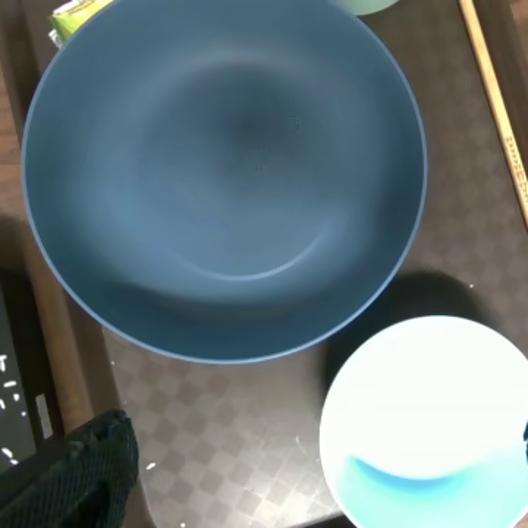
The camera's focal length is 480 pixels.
Q: how far the large dark-blue bowl at (225, 176) from gripper fingers
Reply in plain English.
A: 8.5 inches in a straight line.
Q: Am I, at my fingertips, closer than 6 inches to the small light-blue bowl at (436, 418)?
A: No.
